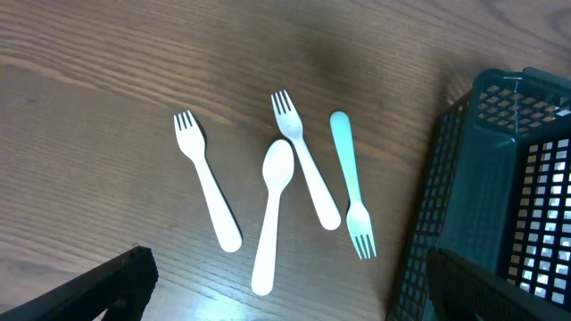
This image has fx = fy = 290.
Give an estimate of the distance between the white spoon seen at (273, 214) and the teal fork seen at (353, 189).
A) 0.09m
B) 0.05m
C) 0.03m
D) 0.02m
A)
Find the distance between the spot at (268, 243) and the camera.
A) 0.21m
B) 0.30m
B)
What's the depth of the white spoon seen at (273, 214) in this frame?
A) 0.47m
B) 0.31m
B)
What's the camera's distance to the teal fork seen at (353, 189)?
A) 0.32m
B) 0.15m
A)
